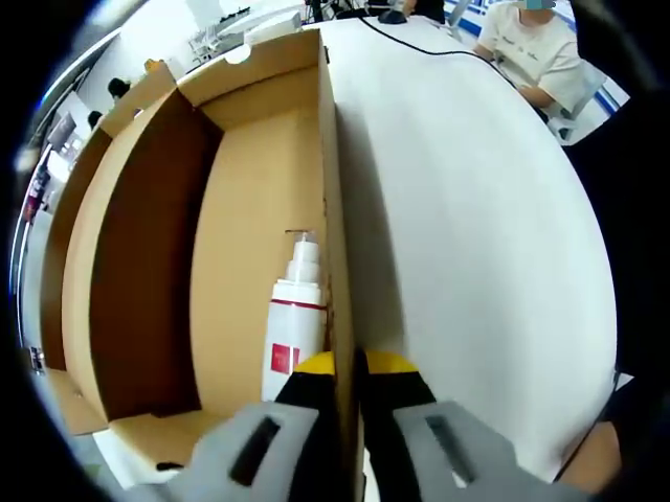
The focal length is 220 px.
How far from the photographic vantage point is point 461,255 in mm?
138

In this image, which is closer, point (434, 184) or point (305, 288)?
point (305, 288)

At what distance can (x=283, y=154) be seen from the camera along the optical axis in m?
0.18

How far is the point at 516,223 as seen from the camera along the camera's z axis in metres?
0.14

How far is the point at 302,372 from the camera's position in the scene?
80 millimetres

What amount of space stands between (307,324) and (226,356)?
8.3cm

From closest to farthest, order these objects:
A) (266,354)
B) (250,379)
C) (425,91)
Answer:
1. (266,354)
2. (250,379)
3. (425,91)

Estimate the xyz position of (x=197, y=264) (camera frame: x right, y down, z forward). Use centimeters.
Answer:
(-12.5, 0.9, 15.6)

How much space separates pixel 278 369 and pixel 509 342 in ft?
0.49

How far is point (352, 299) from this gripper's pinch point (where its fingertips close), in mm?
26

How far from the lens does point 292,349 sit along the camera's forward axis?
3.96 inches

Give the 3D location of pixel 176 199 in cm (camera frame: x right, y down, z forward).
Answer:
(-15.4, -4.9, 15.3)

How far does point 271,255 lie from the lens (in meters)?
0.15

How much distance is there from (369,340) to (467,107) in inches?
10.31

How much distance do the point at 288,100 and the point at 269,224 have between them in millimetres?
141

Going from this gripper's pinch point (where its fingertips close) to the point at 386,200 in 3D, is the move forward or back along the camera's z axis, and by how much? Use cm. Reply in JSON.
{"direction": "forward", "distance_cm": 3.1}

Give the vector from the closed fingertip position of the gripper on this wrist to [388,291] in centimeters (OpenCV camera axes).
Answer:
(3.0, -2.6, 1.2)

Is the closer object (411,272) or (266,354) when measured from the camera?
(266,354)

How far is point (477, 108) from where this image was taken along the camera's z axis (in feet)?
0.60

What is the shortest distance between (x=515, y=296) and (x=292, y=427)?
0.16m

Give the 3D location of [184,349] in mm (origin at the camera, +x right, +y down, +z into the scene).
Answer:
(-134, 80, 134)

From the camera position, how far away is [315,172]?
16.8 centimetres

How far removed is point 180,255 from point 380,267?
16.8 cm

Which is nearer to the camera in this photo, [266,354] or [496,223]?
[266,354]

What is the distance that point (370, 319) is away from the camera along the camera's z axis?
0.434 feet

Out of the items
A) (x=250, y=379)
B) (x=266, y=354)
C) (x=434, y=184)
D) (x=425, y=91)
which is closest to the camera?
(x=266, y=354)

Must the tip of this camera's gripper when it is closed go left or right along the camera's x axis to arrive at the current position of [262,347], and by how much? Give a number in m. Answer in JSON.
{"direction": "left", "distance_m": 0.054}
